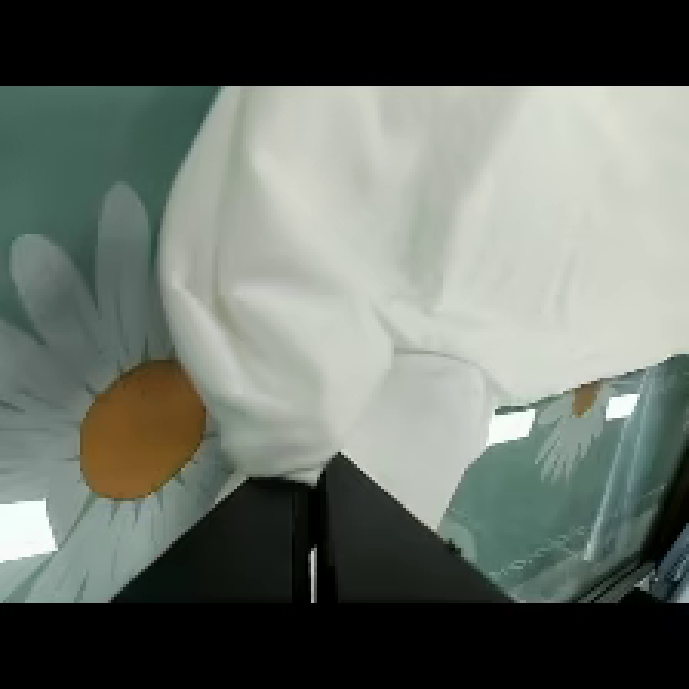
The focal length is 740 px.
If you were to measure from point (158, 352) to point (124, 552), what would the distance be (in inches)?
2.24

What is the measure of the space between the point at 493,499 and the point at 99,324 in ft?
0.85

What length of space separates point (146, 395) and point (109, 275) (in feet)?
0.11

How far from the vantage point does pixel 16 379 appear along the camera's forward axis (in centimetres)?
15.8

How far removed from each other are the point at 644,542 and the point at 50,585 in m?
0.60

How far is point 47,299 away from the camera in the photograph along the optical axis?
0.16 meters

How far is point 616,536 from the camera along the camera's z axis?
582 millimetres

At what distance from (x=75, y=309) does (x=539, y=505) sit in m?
0.34

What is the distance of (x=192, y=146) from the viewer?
168mm

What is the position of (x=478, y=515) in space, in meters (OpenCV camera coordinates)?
(0.078, 0.079, 0.366)

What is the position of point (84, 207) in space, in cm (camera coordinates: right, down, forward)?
(-5.0, -3.1, 15.5)

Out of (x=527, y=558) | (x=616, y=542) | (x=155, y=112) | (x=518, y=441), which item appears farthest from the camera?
(x=616, y=542)

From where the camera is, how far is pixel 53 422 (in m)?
0.17

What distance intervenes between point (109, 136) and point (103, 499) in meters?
0.09

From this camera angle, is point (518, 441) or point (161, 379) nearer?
point (161, 379)

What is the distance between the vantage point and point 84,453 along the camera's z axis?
178 mm

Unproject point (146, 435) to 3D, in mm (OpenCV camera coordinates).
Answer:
(-45, 20, 190)

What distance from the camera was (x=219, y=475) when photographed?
21.5 centimetres

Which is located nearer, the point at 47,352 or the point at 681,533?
the point at 47,352

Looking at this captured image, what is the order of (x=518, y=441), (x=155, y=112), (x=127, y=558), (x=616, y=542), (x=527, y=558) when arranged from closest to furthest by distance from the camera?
(x=155, y=112) → (x=127, y=558) → (x=518, y=441) → (x=527, y=558) → (x=616, y=542)

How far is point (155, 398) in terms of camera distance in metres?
0.19

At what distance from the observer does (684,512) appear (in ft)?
2.21

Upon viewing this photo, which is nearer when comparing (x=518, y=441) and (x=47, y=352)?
(x=47, y=352)
